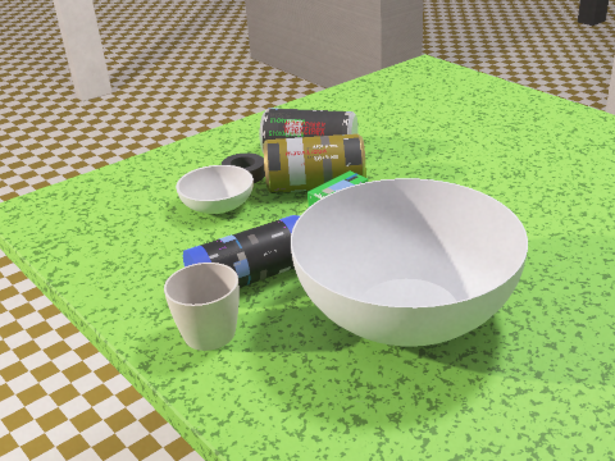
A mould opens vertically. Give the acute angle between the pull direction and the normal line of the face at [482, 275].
44°
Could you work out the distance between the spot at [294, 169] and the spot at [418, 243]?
202 mm
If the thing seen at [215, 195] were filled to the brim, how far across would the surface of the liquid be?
84 mm
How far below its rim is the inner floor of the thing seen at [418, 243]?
86 mm
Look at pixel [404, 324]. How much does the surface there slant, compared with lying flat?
79°
